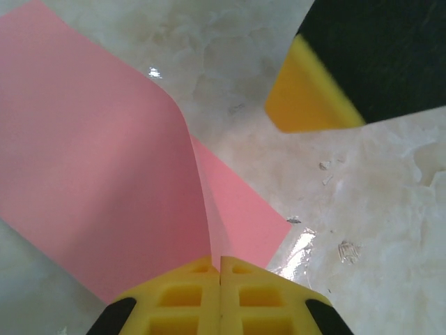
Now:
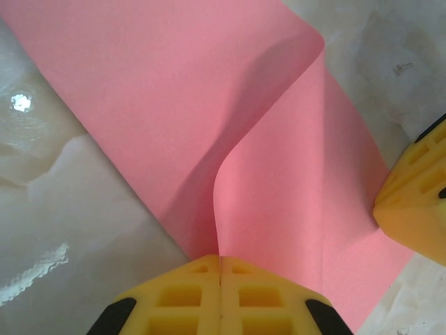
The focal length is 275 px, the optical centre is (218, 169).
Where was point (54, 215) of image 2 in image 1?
out of view
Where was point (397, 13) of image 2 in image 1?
[222, 71]
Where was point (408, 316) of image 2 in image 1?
hidden
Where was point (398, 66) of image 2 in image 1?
[230, 109]
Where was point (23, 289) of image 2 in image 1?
out of view
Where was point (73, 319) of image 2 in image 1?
out of view
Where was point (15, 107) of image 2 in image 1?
out of view
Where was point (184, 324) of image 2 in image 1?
on the gripper
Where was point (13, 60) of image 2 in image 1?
out of view
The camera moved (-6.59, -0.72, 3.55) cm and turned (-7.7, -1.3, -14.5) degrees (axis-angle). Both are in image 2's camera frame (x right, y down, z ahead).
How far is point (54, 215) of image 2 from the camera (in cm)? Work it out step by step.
Match in image 1: out of view, so can't triangulate
Depth by eye ~ 8.4 cm
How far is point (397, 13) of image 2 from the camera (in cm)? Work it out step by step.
Match in image 1: (222, 71)
Lens distortion: small
Without the rotation = (222, 71) rotated by (7.7, 1.3, 14.5) degrees = (259, 32)
Parallax in x = 259 - 397 = -138 px
Pixels from centre = 259 - 218 = 41 px
Depth = (focal length * move right - pixels from centre * move ahead) / parallax = (275 * (-6.59) - 41 * 3.55) / (-138) = (-1812.25 - 145.55) / (-138) = -1957.8 / (-138) = 14.2 cm
